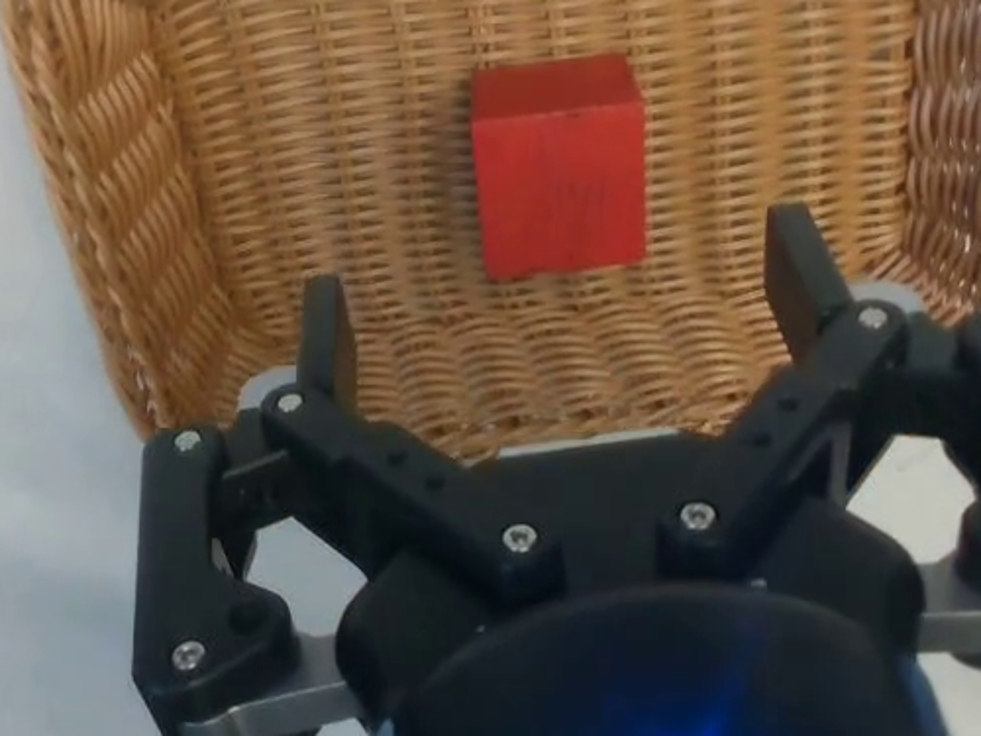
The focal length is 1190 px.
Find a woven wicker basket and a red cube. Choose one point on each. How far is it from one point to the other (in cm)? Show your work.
Woven wicker basket: at (246, 106), depth ≈ 39.7 cm
Red cube: at (556, 126), depth ≈ 34.6 cm
Gap in the image plane ≈ 9.9 cm
Depth gap = 39.7 - 34.6 = 5.1 cm
Distance = sqrt(gap in the image plane^2 + depth gap^2) = sqrt(9.9^2 + 5.1^2) = 11.1 cm
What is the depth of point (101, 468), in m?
0.490
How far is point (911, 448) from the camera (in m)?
0.479
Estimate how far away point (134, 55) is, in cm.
37.6
